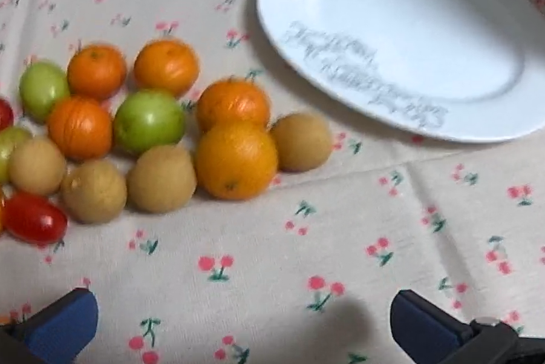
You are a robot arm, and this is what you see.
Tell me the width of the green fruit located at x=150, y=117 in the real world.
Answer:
Around 1.2 inches
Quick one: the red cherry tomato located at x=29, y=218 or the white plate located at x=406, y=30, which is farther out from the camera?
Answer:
The white plate
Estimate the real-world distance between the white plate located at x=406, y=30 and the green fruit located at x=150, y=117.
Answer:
Around 6.6 inches
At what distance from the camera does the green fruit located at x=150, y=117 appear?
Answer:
Around 7.4 inches
